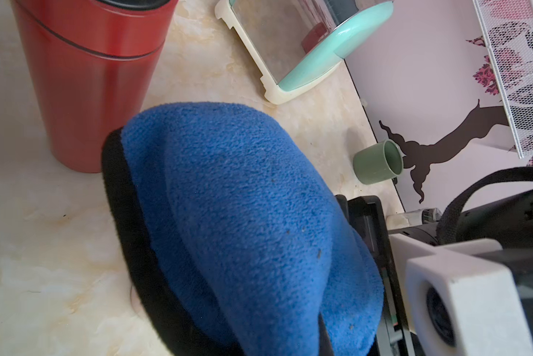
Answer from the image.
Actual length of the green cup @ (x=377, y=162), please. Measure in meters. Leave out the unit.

0.109

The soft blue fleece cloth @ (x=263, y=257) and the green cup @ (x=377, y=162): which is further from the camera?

green cup

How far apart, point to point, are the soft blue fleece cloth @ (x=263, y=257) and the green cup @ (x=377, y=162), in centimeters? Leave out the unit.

49.1

